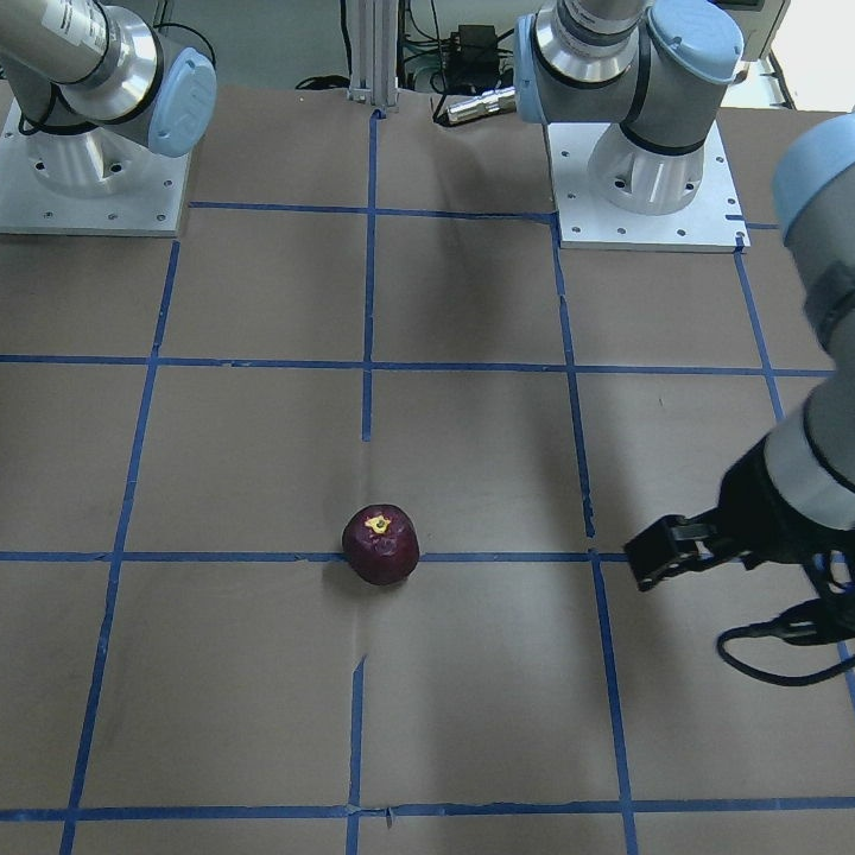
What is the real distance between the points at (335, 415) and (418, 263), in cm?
24.5
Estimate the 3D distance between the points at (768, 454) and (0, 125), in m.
1.109
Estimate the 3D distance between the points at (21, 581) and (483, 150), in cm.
79.3
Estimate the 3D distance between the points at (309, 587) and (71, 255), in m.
0.538
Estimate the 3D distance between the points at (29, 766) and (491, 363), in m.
0.623
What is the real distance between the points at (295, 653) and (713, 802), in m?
0.409
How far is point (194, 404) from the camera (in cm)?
93.8
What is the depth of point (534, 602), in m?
0.836
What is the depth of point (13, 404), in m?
0.926
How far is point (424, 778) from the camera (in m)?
0.747
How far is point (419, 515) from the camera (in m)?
0.876
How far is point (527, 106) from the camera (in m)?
0.948
